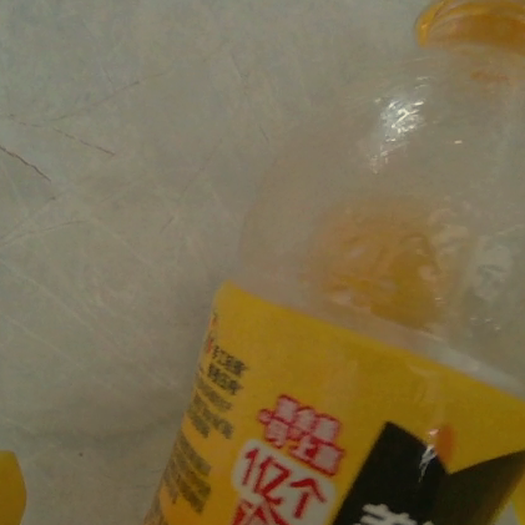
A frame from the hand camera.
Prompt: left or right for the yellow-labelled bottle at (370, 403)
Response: right

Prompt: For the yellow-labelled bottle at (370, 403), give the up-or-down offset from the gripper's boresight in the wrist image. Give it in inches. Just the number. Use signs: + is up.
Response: 1.2

